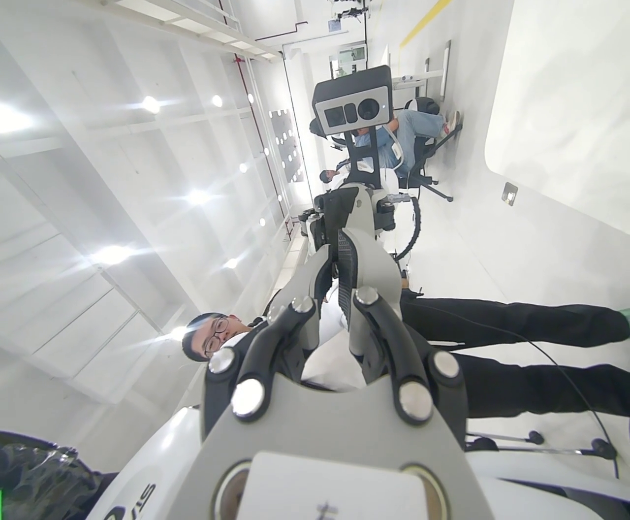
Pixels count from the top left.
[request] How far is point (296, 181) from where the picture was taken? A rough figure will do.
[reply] 677 cm
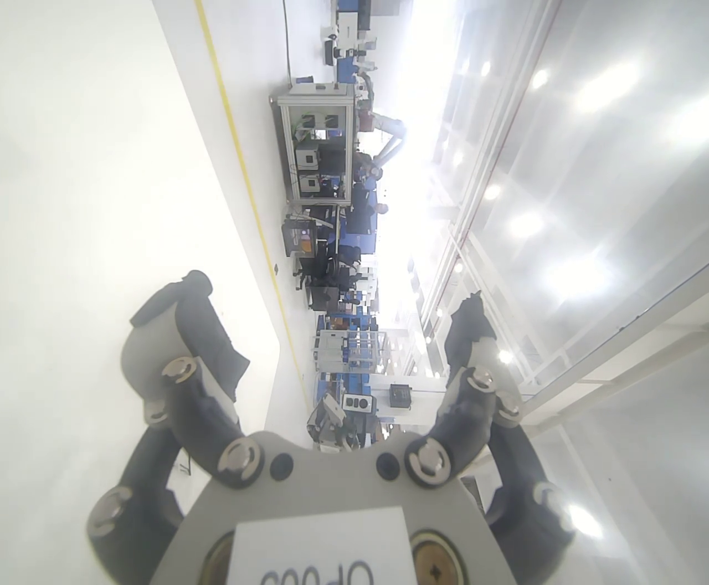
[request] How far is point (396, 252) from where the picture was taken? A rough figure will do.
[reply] 662 cm
